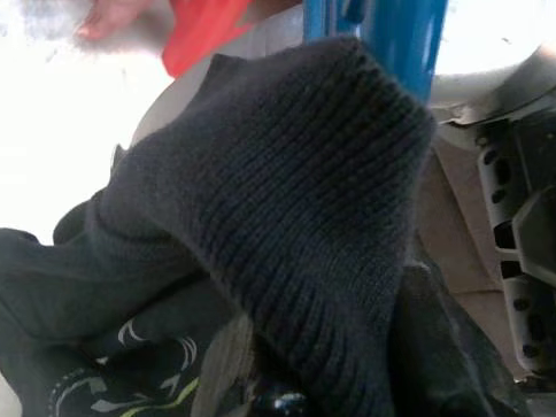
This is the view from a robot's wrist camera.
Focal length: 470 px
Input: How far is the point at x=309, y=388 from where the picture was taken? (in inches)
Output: 2.2
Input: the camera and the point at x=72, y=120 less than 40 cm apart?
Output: No
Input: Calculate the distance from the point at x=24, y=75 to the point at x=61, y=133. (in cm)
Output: 10.6
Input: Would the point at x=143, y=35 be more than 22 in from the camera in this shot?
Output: Yes
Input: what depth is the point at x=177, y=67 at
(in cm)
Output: 81.0
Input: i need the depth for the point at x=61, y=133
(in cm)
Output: 72.2
